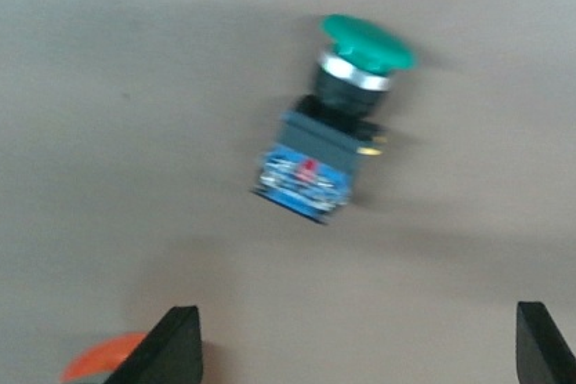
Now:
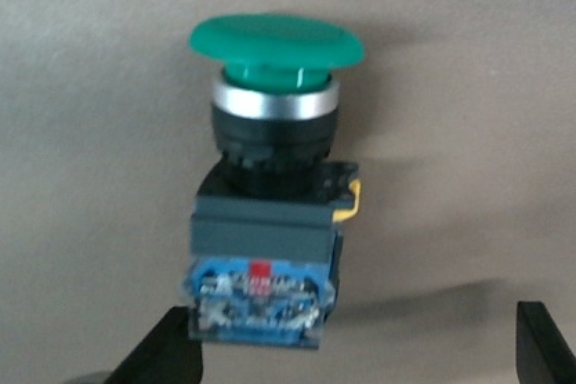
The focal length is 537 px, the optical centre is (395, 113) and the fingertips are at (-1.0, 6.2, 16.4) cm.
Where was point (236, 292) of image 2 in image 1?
[290, 173]
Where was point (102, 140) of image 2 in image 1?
[236, 58]
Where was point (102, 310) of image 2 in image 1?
[192, 160]
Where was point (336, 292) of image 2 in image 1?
[350, 196]
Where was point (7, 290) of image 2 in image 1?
[140, 128]
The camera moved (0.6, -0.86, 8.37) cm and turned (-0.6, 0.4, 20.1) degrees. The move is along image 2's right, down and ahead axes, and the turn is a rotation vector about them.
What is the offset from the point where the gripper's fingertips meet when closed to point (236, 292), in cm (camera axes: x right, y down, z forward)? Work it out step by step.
In image 1: (290, 173)
Lens distortion: small
With the camera's turn undone = (290, 173) rotated by (0.6, -0.4, -20.1) degrees = (312, 201)
Shift in y = 201 - 292 = -91 px
Pixels from centre = 201 - 113 = 88 px
Depth = (focal length × move down - pixels from centre × move ahead) / shift = (537 × (-0.86) - 88 × 8.37) / (-91) = (-461.82 - 736.56) / (-91) = -1198.38 / (-91) = 13.2 cm
Right of the camera = (x - centre x) × depth / focal length = (236 - 395) × 13.2 / 537 = -3.9 cm
Down from the camera = (y - centre y) × depth / focal length = (292 - 113) × 13.2 / 537 = 4.4 cm
From the fingertips = (right, down, depth) - fingertips = (-3.9, 4.4, 13.2) - (-1.0, 6.2, 16.4) = (-2.9, -1.8, -3.2) cm
Between the fingers? no
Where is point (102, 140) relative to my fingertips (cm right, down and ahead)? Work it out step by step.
In image 1: (236, 58)
Lens distortion: small
With the camera's turn undone = (236, 58) rotated by (0.6, -0.4, -20.1) degrees = (222, 111)
Shift in x = 222 - 102 = 120 px
Pixels from centre = 222 - 395 = -173 px
Depth = (focal length × move right - pixels from centre × move ahead) / shift = (537 × 0.6 - (-173) × 8.37) / 120 = (322.2 - (-1448.01)) / 120 = 1770.21 / 120 = 14.8 cm
Right of the camera = (x - centre x) × depth / focal length = (102 - 395) × 14.8 / 537 = -8.1 cm
Down from the camera = (y - centre y) × depth / focal length = (140 - 113) × 14.8 / 537 = 0.7 cm
From the fingertips = (right, down, depth) - fingertips = (-8.1, 0.7, 14.8) - (-1.0, 6.2, 16.4) = (-7.1, -5.5, -1.6) cm
Between the fingers? no
